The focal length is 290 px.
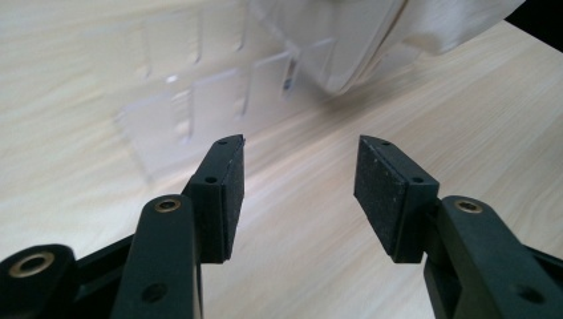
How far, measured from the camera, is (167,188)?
18.9 cm

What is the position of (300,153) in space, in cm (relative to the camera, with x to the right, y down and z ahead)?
(1.5, -0.5, 22.3)

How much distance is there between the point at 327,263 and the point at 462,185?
13.6cm

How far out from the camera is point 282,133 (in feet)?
0.758

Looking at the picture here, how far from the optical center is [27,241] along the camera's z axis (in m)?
0.157

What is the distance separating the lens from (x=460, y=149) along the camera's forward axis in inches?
9.95

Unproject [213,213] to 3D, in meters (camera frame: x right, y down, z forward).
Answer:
(-0.019, 0.015, 0.080)

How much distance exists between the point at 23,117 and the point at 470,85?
405mm

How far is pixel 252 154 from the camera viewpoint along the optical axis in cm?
21.5

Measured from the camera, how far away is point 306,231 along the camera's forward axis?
0.614ft

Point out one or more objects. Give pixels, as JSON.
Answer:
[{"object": "acrylic holder", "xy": [199, 105]}]

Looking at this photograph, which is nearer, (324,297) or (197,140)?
(324,297)

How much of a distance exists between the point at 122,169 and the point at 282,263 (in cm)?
12.1

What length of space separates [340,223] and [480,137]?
17.3 centimetres

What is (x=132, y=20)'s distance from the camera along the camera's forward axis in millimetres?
284

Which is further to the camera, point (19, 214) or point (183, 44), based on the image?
point (183, 44)

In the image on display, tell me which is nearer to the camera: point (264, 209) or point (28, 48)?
point (264, 209)

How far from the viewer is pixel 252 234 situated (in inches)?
7.11
